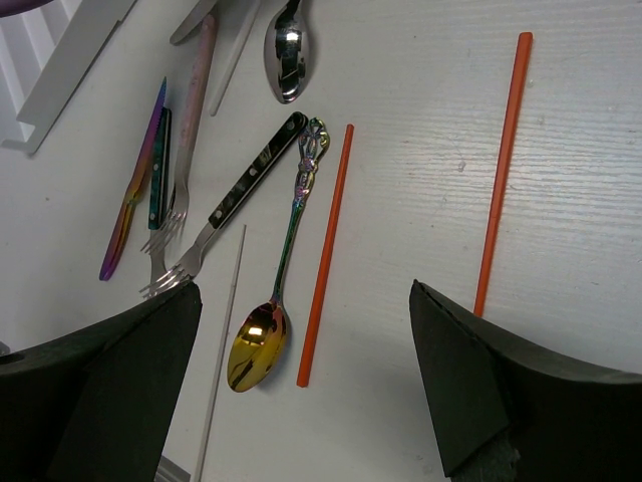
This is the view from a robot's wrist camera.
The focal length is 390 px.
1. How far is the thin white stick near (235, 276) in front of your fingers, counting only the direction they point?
about 10.3 centimeters
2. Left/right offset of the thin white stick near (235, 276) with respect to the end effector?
left 6.5 centimeters
